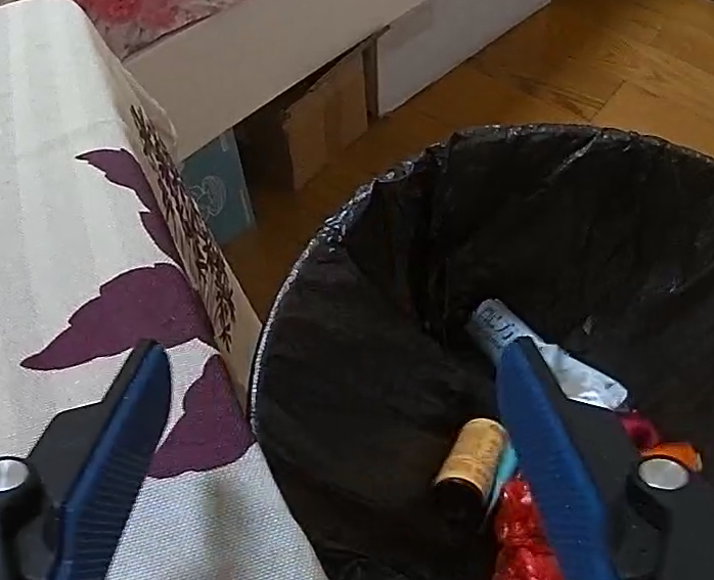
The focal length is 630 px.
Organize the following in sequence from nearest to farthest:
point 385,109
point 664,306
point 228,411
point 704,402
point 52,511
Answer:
point 52,511 → point 228,411 → point 704,402 → point 664,306 → point 385,109

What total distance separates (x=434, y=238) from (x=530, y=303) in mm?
74

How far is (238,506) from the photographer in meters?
0.132

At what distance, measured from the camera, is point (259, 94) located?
2.630ft

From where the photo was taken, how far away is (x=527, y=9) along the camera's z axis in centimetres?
133.7

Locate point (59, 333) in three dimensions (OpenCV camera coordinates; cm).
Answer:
(-7.8, 1.4, 15.4)

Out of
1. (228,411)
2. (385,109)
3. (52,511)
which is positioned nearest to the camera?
(52,511)

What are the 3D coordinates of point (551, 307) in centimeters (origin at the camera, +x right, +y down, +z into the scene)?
(10.6, 1.1, 33.3)

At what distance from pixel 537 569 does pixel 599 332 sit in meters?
0.138

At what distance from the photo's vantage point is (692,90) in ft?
3.915

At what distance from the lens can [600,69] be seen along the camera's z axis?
1239mm

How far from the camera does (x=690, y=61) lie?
4.130ft

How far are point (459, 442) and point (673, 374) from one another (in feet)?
0.380

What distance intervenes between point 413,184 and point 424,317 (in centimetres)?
7.1

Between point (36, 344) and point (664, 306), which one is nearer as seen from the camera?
point (36, 344)

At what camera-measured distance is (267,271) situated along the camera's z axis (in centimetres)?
95.9

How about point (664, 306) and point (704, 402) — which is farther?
point (664, 306)

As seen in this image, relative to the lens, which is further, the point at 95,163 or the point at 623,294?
the point at 623,294

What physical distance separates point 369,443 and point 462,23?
1103mm

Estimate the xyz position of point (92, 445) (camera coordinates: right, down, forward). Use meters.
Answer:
(-0.038, 0.024, 0.085)

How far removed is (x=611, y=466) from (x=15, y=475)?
0.270 feet

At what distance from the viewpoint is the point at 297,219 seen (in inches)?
40.12

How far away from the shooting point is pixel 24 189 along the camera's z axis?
0.186 m
